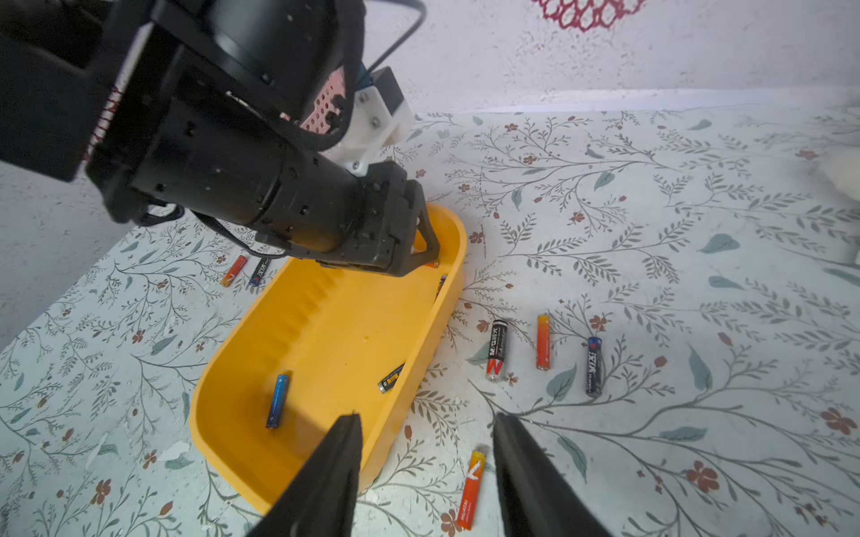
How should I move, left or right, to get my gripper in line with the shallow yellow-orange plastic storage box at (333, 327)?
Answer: left
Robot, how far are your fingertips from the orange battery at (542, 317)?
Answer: about 0.196 meters
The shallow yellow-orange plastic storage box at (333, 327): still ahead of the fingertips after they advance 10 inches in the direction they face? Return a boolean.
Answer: false
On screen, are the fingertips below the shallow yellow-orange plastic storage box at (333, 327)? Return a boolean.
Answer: true
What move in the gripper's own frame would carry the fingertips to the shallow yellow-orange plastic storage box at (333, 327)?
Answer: left by 0.101 meters / down by 0.111 meters / forward by 0.193 meters
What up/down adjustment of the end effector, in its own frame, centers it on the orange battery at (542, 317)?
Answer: down by 0.070 meters
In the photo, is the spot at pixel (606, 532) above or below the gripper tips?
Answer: below
